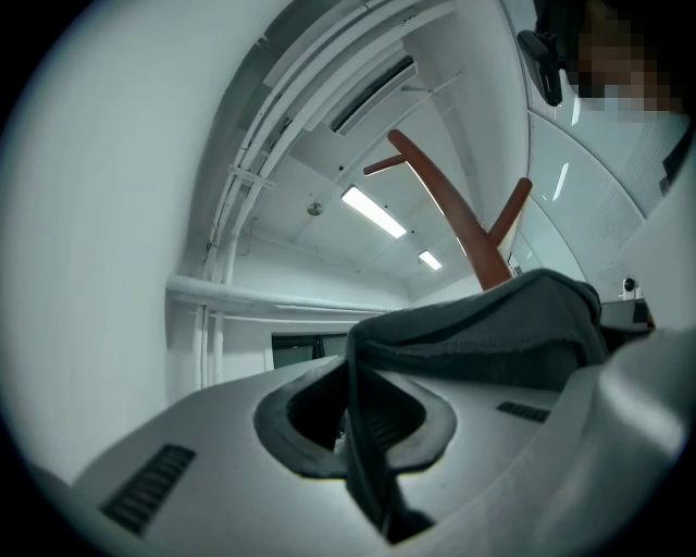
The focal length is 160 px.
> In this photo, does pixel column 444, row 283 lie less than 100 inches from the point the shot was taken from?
Nope
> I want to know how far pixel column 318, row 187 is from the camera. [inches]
About 72.8 inches.
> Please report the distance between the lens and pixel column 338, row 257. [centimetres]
Roughly 310.5 centimetres.
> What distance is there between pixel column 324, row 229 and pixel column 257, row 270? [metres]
Around 1.163 metres, point to point.
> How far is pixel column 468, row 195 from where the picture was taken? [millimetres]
The depth is 2358 millimetres.
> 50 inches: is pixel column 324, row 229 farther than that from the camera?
Yep
